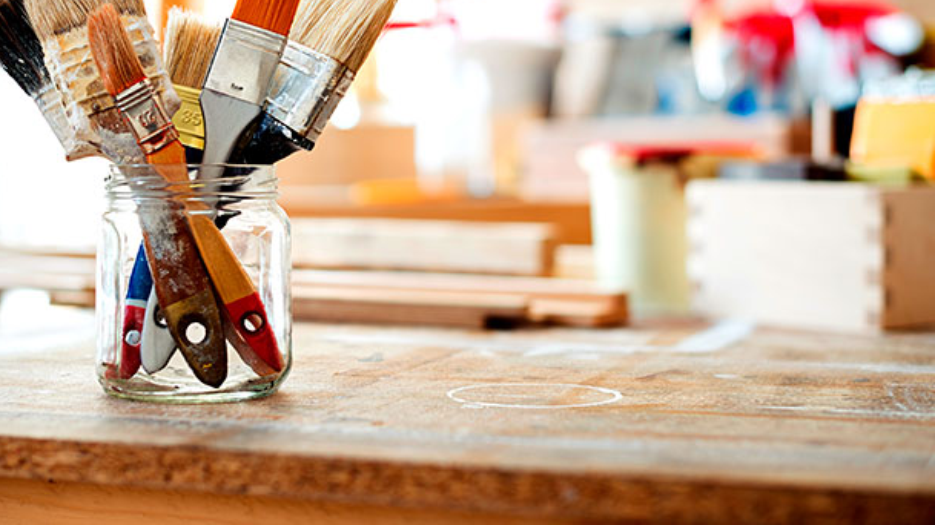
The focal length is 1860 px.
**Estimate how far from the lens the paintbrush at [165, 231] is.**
About 3ft

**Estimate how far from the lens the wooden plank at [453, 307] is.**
About 4ft

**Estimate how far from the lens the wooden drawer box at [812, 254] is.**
About 5ft

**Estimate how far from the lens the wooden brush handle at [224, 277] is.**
About 3ft

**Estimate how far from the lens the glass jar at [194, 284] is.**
About 3ft

